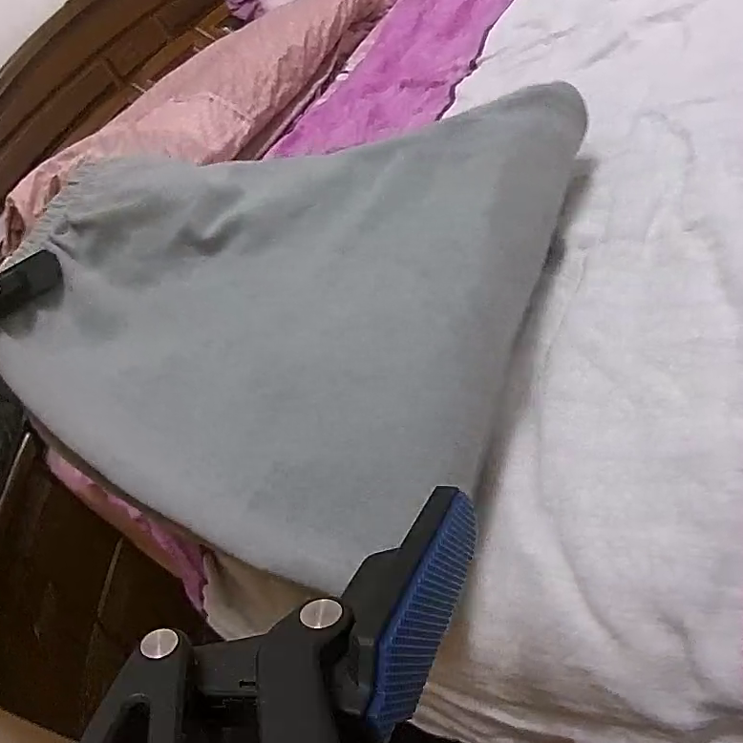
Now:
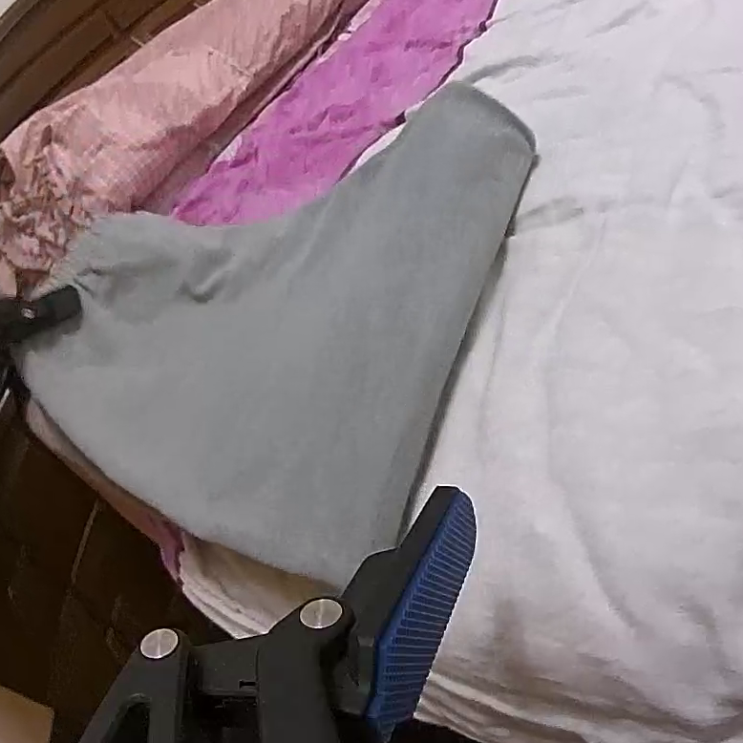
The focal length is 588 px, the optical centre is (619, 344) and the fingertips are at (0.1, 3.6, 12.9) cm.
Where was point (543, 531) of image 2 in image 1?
[531, 552]
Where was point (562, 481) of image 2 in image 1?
[547, 507]
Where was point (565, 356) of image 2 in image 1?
[550, 391]
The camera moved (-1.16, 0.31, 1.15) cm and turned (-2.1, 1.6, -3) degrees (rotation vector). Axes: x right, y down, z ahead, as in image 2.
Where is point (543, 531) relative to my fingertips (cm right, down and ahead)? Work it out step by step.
Same point in image 1: (531, 552)
Lens distortion: small
Corrected for the turn = (531, 552) rotated by (2.1, -1.6, 3) degrees = (505, 524)
Shift in x = 505 − 543 = -38 px
Pixels from centre = 505 − 619 = -114 px
Depth = (focal length × move right − pixels from centre × move ahead) / shift = (588 × (-1.16) − (-114) × 1.15) / (-38) = (-682.08 − (-131.1)) / (-38) = -550.98 / (-38) = 14.5 cm
Right of the camera ≈ -1.9 cm
Down from the camera ≈ 4.8 cm
From the fingertips = (right, down, depth) − fingertips = (-1.9, 4.8, 14.5) − (0.1, 3.6, 12.9) = (-2.0, 1.2, 1.6) cm
Between the fingers? maybe
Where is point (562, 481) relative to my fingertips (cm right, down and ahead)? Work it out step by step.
Same point in image 1: (547, 507)
Lens distortion: small
Corrected for the turn = (547, 507) rotated by (2.1, -1.6, 3) degrees = (523, 480)
Shift in x = 523 − 562 = -39 px
Pixels from centre = 523 − 619 = -96 px
Depth = (focal length × move right − pixels from centre × move ahead) / shift = (588 × (-1.16) − (-96) × 1.15) / (-39) = (-682.08 − (-110.4)) / (-39) = -571.68 / (-39) = 14.7 cm
Right of the camera = (x − centre x) × depth / focal length = (562 − 619) × 14.7 / 588 = -1.4 cm
Down from the camera = (y − centre y) × depth / focal length = (481 − 344) × 14.7 / 588 = 3.4 cm
From the fingertips = (right, down, depth) − fingertips = (-1.4, 3.4, 14.7) − (0.1, 3.6, 12.9) = (-1.5, -0.2, 1.8) cm
Between the fingers? no
